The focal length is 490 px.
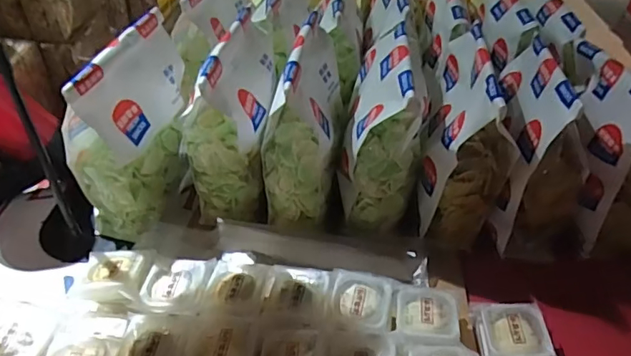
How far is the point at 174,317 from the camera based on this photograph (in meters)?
0.632

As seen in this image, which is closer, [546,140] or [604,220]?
[546,140]

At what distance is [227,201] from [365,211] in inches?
8.86

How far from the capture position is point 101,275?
0.681 m

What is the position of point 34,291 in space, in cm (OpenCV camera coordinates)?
(-39.3, 15.9, 68.8)

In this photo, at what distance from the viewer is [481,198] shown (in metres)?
0.754

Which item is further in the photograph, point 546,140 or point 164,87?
point 164,87

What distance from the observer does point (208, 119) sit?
31.59 inches

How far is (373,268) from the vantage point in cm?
78.0

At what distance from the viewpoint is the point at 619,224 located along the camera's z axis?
30.66 inches

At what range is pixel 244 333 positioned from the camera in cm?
61.4

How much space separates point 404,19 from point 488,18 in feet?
0.728

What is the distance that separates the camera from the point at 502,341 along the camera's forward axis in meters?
0.636

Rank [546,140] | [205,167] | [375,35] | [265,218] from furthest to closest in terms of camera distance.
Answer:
[375,35] > [265,218] > [205,167] > [546,140]

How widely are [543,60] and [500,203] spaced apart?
0.748 ft

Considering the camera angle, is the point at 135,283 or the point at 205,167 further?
the point at 205,167

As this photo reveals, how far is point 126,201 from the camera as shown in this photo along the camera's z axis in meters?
0.764

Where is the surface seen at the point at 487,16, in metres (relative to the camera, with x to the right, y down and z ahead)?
(0.332, -0.311, 0.957)

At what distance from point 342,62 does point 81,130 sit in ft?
1.606

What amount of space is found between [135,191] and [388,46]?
1.508 ft

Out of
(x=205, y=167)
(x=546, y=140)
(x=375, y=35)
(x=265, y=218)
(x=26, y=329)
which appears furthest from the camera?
(x=375, y=35)

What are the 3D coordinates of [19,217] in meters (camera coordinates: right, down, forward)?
(-0.520, 0.069, 0.862)

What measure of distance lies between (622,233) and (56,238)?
928 mm
